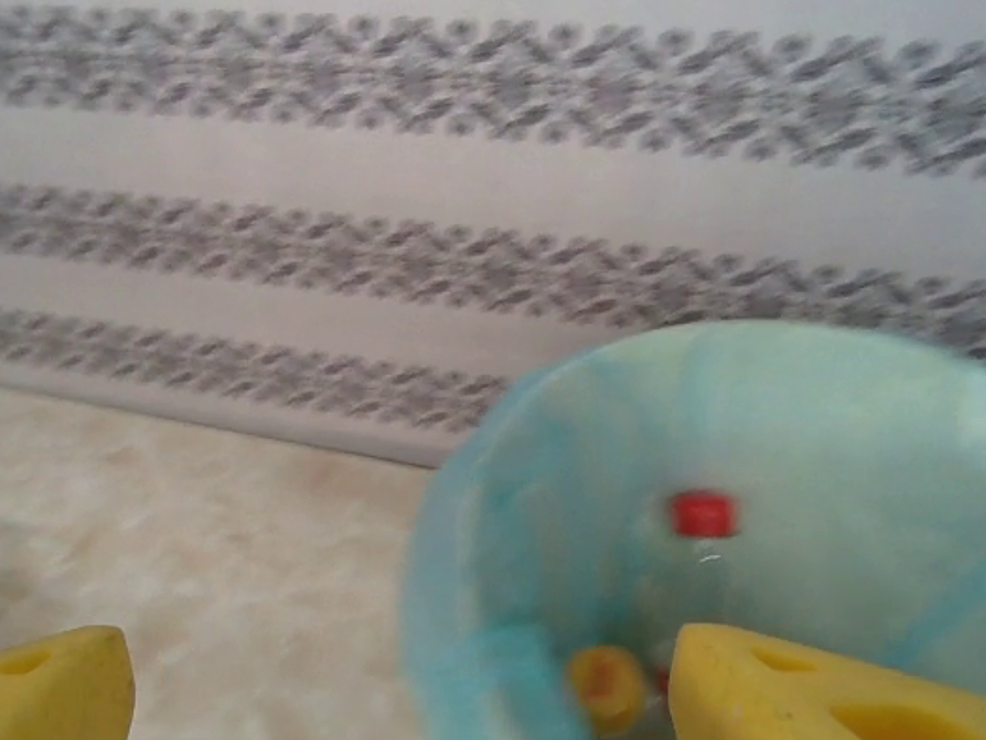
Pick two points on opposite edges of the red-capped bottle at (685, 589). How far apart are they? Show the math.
True span ~ 3.4 cm
Edges: (659, 587), (726, 594)
Span in pixels = sqrt((726 - 659)**2 + (594 - 587)**2) = 67 px
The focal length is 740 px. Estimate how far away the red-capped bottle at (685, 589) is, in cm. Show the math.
Depth = focal length * true span / span in pixels = 740 * 3.4 / 67 = 37.6 cm
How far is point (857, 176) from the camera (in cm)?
42.3
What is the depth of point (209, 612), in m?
0.562
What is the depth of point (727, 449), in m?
0.341
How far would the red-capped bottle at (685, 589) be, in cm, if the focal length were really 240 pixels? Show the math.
Depth = focal length * true span / span in pixels = 240 * 3.4 / 67 = 12.2 cm
